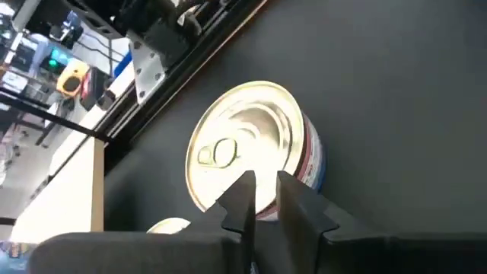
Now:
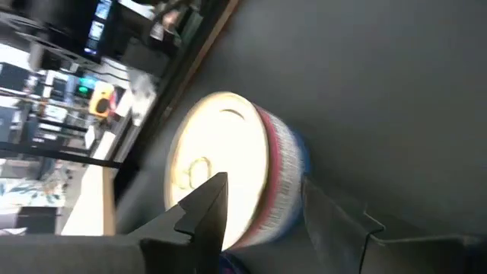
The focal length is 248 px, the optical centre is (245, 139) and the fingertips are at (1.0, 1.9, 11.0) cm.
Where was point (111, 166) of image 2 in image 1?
[102, 139]
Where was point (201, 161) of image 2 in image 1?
[228, 141]
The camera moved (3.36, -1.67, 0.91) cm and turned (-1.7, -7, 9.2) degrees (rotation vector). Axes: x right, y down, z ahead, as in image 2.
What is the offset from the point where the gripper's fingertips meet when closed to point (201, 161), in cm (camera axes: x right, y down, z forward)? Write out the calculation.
Match in image 1: (228, 141)
Lens distortion: small
With the camera's turn undone = (228, 141) rotated by (1.7, 7, -9.2) degrees = (258, 134)
Shift in x = 258 - 201 = 57 px
Pixels from centre = 258 - 245 = 13 px
Depth = (focal length * move right - pixels from centre * move ahead) / shift = (248 * 3.36 - 13 * 0.91) / 57 = (833.28 - 11.83) / 57 = 821.45 / 57 = 14.4 cm
Right of the camera = (x - centre x) * depth / focal length = (201 - 245) * 14.4 / 248 = -2.6 cm
Down from the camera = (y - centre y) * depth / focal length = (161 - 139) * 14.4 / 248 = 1.3 cm
From the fingertips = (right, down, depth) - fingertips = (-2.6, 1.3, 14.4) - (1.0, 1.9, 11.0) = (-3.6, -0.6, 3.4) cm
Between the fingers? no
